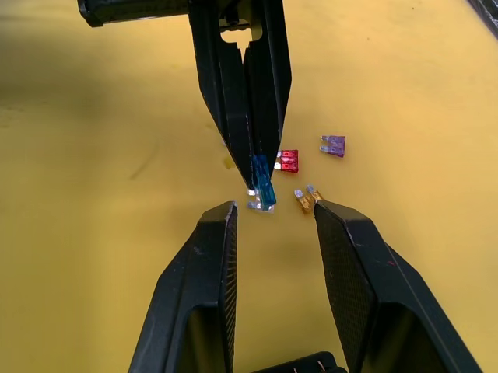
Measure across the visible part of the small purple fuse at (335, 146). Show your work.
Actual span ≈ 1.8 cm
Edges: (322, 145), (345, 147)
Span in pixels = √((345 - 322)² + (147 - 145)²) = 23 px
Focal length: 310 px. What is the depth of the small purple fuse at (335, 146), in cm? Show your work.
Distance = focal length × actual span / span in pixels = 310 × 1.8 / 23 = 24.3 cm
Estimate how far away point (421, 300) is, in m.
0.061
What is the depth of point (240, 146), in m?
0.105
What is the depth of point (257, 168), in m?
0.108
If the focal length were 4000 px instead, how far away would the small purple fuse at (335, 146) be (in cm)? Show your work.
Distance = focal length × actual span / span in pixels = 4000 × 1.8 / 23 = 313.0 cm
